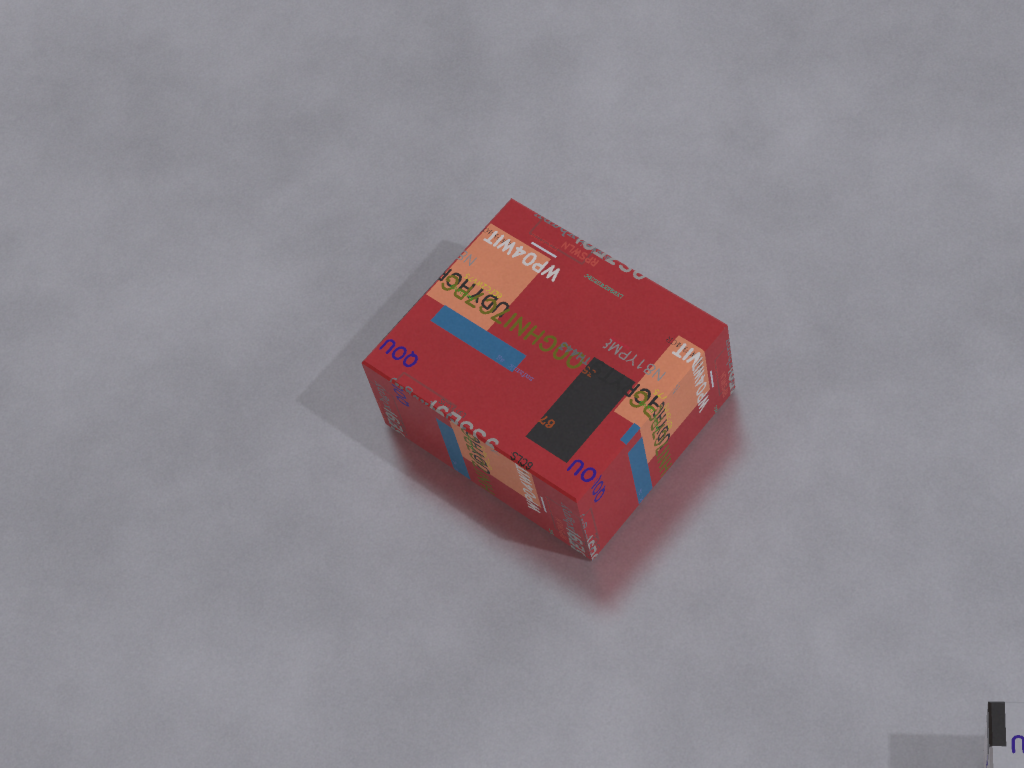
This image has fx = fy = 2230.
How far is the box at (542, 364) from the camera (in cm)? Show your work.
Actual size ≈ 8.9 cm
Opposite edges: (428, 289), (679, 455)
Apparent size = √((679 - 428)² + (455 - 289)²) = 301 px
Distance from the camera = focal length × actual size / apparent size = 2230 × 8.9 / 301 = 65.9 cm
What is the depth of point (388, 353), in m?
0.65
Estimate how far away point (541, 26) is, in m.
0.76
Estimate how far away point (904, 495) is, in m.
0.65
